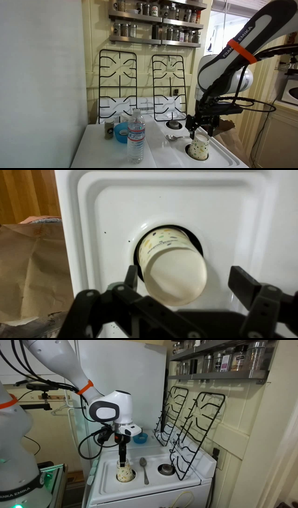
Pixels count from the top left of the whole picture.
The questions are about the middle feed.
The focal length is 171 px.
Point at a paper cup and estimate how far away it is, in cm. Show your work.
Position in the image: (173, 268)
Edges: (142, 275), (203, 257)
Size in the image = √((203 − 142)² + (275 − 257)²) = 64 px
Real size ≈ 5.9 cm
Distance from the camera = focal length × real size ÷ size in the image = 171 × 5.9 ÷ 64 = 15.8 cm
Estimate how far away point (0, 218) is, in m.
1.127
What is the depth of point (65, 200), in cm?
20.1
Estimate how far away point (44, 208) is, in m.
1.109
